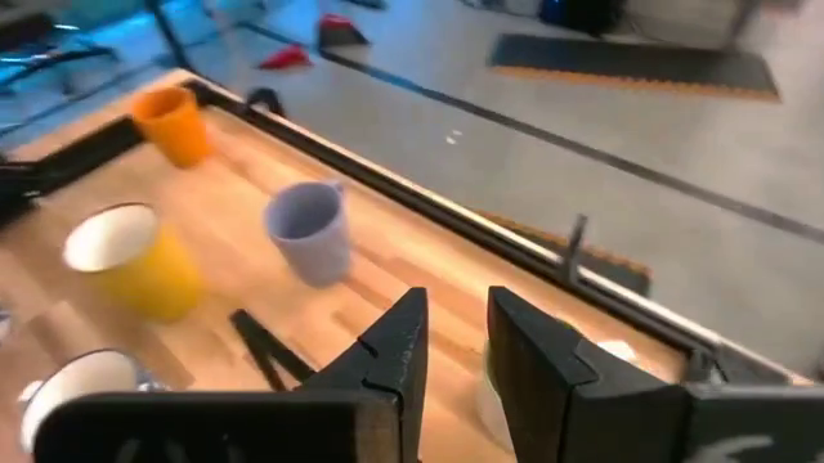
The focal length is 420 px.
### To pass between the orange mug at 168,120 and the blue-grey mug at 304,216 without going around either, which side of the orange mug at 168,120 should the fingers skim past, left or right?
right

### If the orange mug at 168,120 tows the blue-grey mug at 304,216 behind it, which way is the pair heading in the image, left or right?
left

